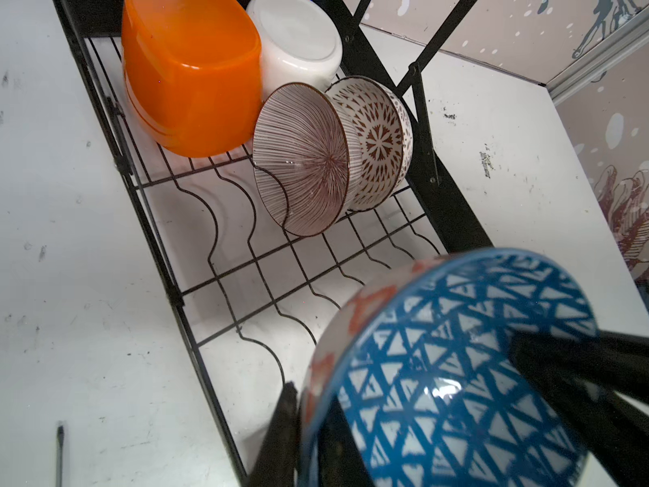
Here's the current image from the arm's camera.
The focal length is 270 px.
If the photo were rotated a quarter turn counterclockwise, would the orange bowl at 193,84 end up nearer the bottom or top? -> bottom
To drag the orange bowl at 193,84 toward the centre of the photo, which way should it be pulled, left or right? -> right
